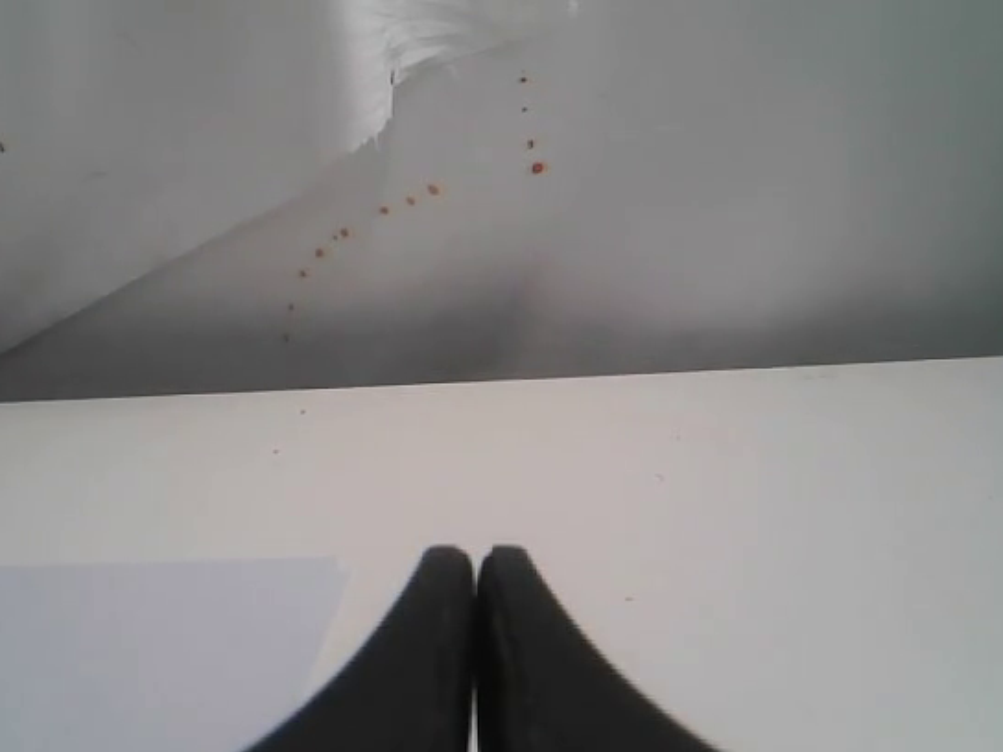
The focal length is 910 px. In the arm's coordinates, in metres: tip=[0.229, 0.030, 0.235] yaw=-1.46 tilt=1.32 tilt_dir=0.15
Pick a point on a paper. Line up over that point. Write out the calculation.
Paper: pixel (50, 699)
Where the gripper would land: below the picture
Gap right in the picture ≈ -0.244 m
Gap up in the picture ≈ 0.219 m
Picture right, in the arm's axes = (cos(yaw), sin(yaw)) = (cos(-1.46), sin(-1.46)) = (0.111, -0.994)
Picture up, in the arm's axes = (-sin(yaw), cos(yaw)) = (0.994, 0.111)
Move = gap right × picture right + gap up × picture up = -0.244 × (0.111, -0.994) + 0.219 × (0.994, 0.111) = (0.191, 0.267) m
New position = tip + move = (0.229, 0.030) + (0.191, 0.267) = (0.420, 0.297) m
Distance to move = √(0.191² + 0.267²) = 0.328 m
Already lined up (within 0.02 m)? 0.328 ≥ 0.02, so no
